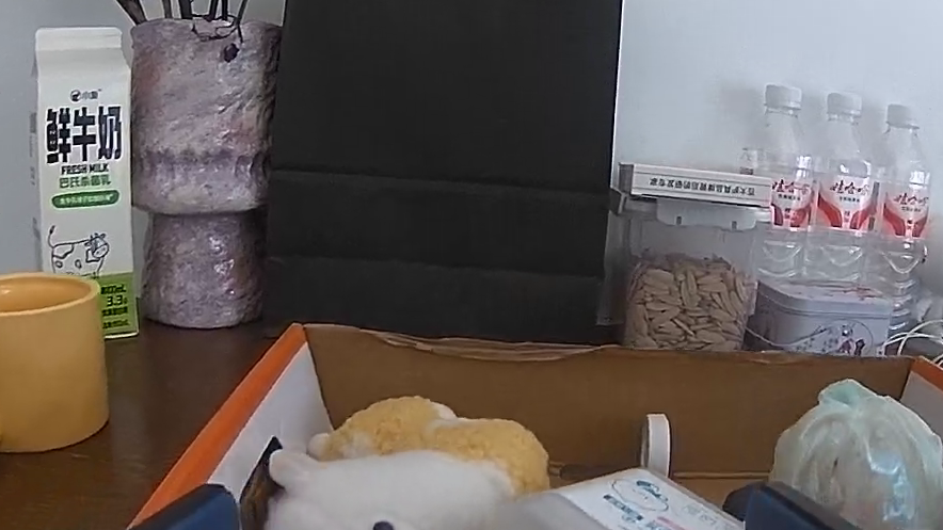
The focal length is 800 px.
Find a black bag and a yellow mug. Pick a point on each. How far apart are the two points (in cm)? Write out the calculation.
Black bag: at (447, 55), depth ~ 56.3 cm
Yellow mug: at (20, 358), depth ~ 34.5 cm
Offset across the image ~ 28.7 cm
Depth offset = 56.3 - 34.5 = 21.8 cm
Straight-line distance = sqrt(offset across the image**2 + depth offset**2) = sqrt(28.7**2 + 21.8**2) = 36.0 cm
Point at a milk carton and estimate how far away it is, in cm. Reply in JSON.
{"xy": [80, 123], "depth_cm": 50.7}
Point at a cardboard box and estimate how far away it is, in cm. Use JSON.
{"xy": [590, 402], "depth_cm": 38.8}
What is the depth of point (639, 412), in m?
0.390
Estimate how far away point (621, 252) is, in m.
0.629
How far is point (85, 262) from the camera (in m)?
0.530
